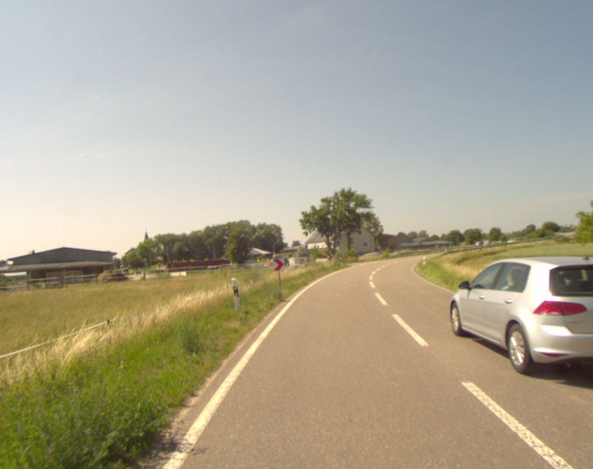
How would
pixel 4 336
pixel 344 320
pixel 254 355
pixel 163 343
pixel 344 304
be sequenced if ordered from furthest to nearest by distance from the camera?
pixel 4 336 > pixel 344 304 > pixel 344 320 > pixel 163 343 > pixel 254 355

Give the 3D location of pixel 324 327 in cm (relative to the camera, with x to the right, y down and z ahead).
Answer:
(60, 205, 1003)

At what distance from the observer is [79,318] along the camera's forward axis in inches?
953

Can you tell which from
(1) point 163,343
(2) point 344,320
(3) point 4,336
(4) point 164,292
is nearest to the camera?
(1) point 163,343

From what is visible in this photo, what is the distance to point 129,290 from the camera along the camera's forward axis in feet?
147

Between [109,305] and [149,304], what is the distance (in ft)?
12.6

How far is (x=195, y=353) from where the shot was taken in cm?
718

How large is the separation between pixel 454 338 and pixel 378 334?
1439mm

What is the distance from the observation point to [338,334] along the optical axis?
9106mm

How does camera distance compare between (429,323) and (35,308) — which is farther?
(35,308)

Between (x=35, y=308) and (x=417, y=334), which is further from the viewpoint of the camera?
(x=35, y=308)

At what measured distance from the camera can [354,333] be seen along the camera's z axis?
9.17 meters

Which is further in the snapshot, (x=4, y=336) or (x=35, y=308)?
(x=35, y=308)

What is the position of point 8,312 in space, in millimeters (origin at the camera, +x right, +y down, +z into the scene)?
(-19557, 5342, 31536)

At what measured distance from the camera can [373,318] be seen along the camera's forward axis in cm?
1131

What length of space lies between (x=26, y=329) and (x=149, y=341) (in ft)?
49.7

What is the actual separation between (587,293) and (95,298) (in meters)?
39.5

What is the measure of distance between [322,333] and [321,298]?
22.5ft

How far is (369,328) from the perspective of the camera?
9.83 meters

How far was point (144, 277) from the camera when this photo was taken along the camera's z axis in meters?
63.2

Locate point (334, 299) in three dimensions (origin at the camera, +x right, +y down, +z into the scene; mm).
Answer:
(1304, 2248, 15885)

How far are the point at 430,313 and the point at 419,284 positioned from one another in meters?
10.1

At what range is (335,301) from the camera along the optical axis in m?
15.1
